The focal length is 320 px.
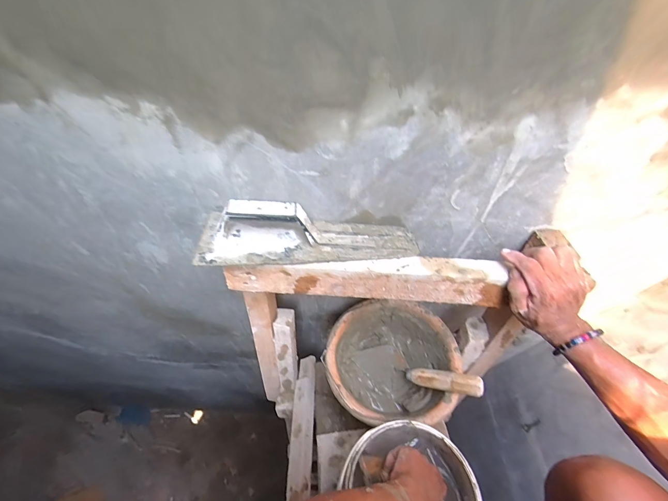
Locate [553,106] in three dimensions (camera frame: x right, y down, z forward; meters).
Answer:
(0.216, -0.141, 0.312)

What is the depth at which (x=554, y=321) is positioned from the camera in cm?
39.4

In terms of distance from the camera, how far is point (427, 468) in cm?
44.6

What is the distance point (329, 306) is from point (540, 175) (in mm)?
516

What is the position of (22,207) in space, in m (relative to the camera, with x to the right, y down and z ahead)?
(-0.492, -0.068, 0.499)

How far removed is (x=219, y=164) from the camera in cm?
39.7

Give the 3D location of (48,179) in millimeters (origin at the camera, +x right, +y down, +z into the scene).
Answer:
(-391, -98, 434)

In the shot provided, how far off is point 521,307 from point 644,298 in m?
0.402

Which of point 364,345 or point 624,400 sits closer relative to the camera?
point 624,400

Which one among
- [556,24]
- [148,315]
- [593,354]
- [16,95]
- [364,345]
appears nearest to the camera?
[556,24]

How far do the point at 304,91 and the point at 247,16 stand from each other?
7.5 cm

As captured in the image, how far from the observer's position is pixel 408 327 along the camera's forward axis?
0.702 meters

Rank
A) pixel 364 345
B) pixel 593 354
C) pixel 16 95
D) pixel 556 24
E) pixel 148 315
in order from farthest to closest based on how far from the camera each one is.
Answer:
pixel 148 315
pixel 364 345
pixel 593 354
pixel 16 95
pixel 556 24

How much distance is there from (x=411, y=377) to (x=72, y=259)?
2.292 ft

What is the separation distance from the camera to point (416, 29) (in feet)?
0.864

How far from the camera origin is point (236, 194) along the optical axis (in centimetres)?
44.0

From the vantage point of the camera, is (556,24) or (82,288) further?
(82,288)

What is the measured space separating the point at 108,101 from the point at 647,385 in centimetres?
66.0

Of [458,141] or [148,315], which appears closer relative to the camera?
[458,141]

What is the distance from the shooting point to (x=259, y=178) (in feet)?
1.347

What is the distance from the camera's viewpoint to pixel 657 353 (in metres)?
0.574

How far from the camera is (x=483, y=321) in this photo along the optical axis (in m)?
0.617

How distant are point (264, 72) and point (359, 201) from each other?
20.1cm
